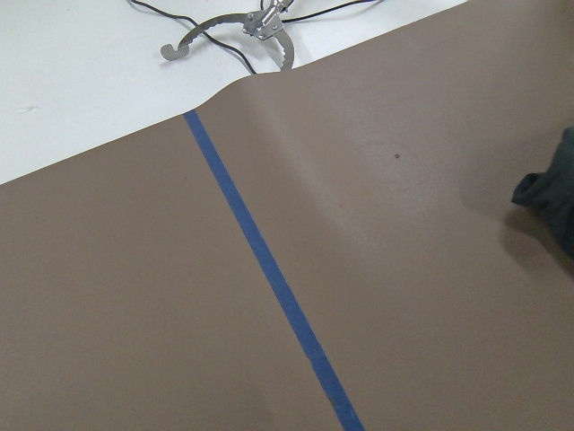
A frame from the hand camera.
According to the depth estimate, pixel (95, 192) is 30.1 cm from the camera.
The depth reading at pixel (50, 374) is 24.3 cm.
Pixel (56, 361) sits 24.6 cm from the camera.
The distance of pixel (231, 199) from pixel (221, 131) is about 6.2 cm.
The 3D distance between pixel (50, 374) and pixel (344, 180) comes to 22.1 cm.
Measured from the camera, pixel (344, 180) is 29.7 cm away.
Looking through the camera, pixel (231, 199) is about 29.2 cm away.
